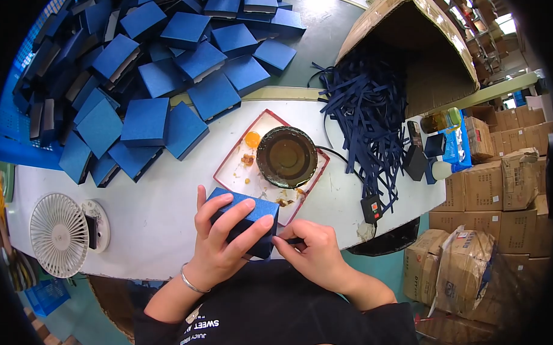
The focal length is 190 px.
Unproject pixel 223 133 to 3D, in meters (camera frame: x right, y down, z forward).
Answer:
(-0.116, -0.086, 0.391)

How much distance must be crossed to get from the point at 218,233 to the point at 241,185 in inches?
8.10

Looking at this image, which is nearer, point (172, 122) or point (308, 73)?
point (172, 122)

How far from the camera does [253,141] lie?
0.401 meters

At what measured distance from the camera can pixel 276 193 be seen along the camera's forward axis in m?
0.408

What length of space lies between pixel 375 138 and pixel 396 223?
0.286 m

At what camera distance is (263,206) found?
0.726 feet

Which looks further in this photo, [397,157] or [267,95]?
[397,157]

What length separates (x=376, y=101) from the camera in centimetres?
46.8

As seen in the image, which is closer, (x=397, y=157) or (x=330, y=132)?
(x=330, y=132)

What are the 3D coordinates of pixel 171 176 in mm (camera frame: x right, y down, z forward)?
(-221, 8, 350)

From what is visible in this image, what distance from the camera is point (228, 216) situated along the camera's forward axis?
194mm

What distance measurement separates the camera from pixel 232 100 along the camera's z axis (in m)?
0.370

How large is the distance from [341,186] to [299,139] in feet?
0.609

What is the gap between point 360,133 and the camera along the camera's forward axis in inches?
18.66

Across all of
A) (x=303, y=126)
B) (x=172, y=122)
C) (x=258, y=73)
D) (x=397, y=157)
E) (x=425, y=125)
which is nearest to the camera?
(x=172, y=122)

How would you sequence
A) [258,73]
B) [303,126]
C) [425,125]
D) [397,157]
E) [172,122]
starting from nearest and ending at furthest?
[172,122]
[258,73]
[303,126]
[397,157]
[425,125]

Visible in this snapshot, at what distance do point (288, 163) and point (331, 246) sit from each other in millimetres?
175

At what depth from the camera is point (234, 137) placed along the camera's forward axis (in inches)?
15.54

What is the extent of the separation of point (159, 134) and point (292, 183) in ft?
0.861

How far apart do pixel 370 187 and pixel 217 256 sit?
0.434 meters

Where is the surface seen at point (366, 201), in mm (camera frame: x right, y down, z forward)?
(242, 77, 453)

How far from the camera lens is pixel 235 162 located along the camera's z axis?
38.8 cm
